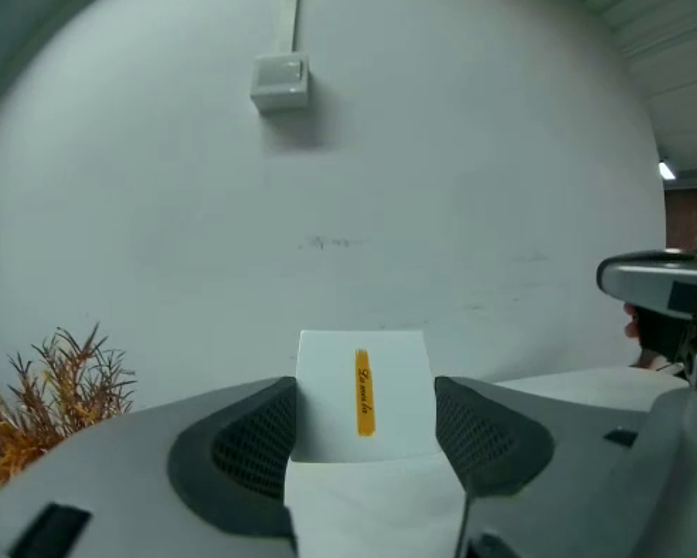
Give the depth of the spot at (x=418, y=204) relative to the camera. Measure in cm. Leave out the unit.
33.4

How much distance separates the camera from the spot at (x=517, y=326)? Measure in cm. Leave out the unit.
38.8

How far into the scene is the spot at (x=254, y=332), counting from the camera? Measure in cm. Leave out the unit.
34.8

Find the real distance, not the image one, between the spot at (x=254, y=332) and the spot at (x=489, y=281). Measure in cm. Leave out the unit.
44.2

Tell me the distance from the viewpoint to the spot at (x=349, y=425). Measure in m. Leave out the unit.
0.086

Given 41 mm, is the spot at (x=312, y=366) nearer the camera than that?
No

